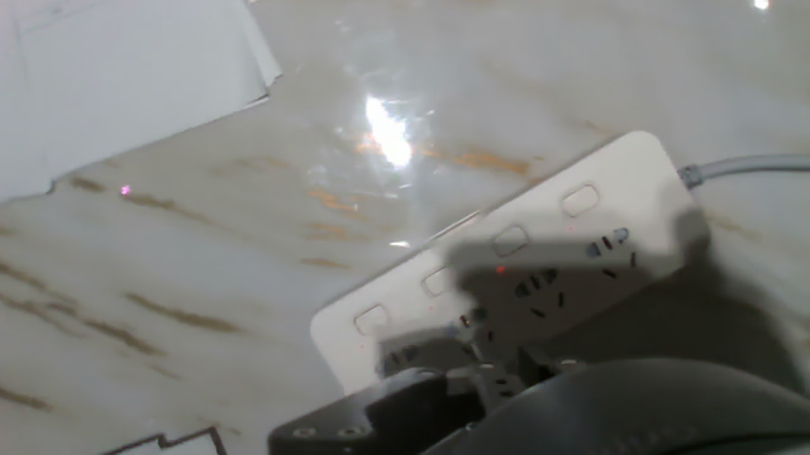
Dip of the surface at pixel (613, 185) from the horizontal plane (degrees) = 1
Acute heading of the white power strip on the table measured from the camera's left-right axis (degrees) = 28
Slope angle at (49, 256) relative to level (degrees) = 0
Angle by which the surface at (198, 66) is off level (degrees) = 1
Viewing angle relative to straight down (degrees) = 5
